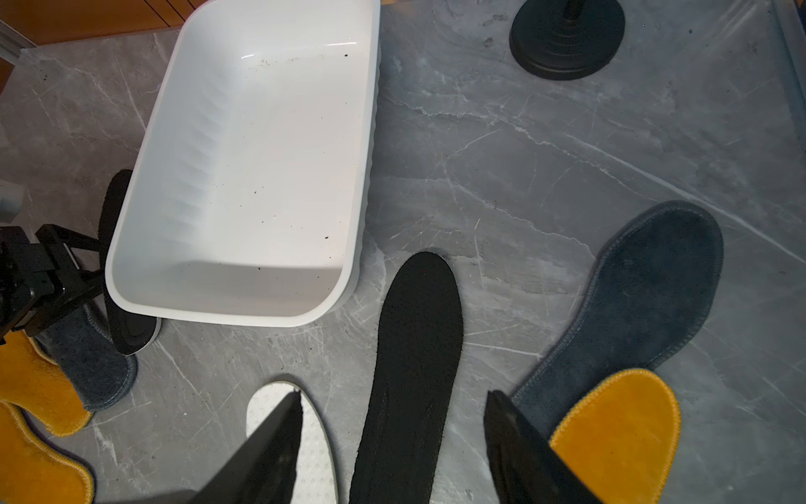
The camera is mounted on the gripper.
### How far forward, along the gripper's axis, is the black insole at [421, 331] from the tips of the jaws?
0.143 metres or so.

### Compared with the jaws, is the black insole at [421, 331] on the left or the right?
Looks like right.

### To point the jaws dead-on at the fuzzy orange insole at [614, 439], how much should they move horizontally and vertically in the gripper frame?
You'd move 0.169 metres right and 0.134 metres down.

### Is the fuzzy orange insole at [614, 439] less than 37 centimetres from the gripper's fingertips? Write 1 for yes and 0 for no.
1

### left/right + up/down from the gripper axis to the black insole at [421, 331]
It's 0.023 metres right and 0.098 metres down in the gripper's frame.

